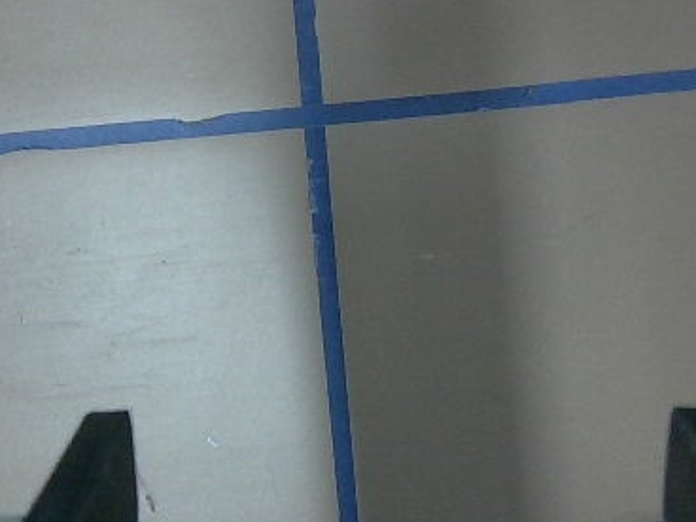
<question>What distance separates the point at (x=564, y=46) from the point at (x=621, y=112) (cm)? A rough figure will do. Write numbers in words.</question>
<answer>Four centimetres</answer>
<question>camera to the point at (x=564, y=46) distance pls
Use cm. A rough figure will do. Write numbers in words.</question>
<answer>Forty centimetres</answer>
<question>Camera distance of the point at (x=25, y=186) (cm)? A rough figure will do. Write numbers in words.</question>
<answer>Forty-one centimetres</answer>
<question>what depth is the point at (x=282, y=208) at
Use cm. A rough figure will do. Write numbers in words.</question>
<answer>Forty-two centimetres</answer>
